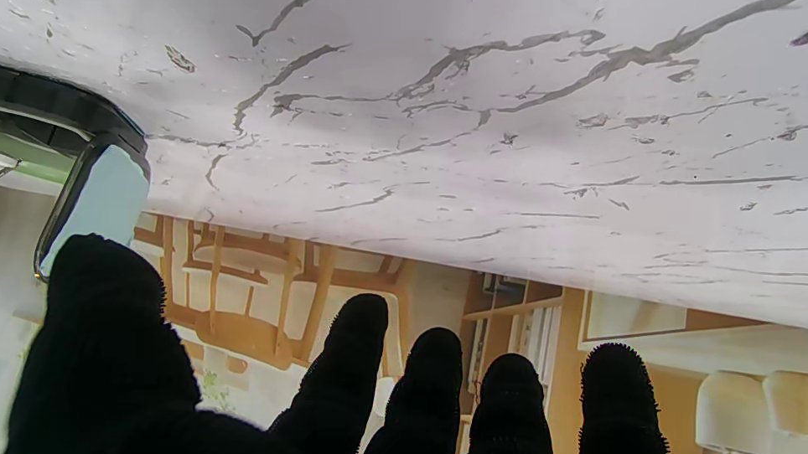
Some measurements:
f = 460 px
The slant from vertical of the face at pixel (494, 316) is 9 degrees.
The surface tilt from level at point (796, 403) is 87 degrees.
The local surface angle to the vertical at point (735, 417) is 3 degrees.
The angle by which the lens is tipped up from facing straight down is 79 degrees.
